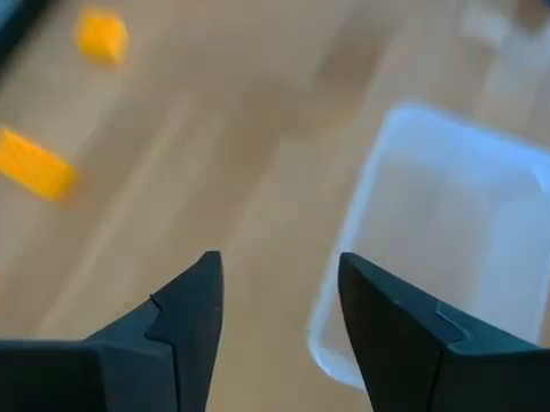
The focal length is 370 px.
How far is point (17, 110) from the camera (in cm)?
31.3
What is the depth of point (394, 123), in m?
0.271
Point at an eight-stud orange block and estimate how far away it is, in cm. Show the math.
Pixel: (12, 155)
Opposite edges: (18, 182), (39, 147)
Span in the image = sqrt((39 - 18)^2 + (182 - 147)^2) = 41 px
Actual span: about 3.1 cm
Distance from the camera = focal length * actual span / span in the image = 370 * 3.1 / 41 = 28.0 cm
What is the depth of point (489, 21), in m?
0.352
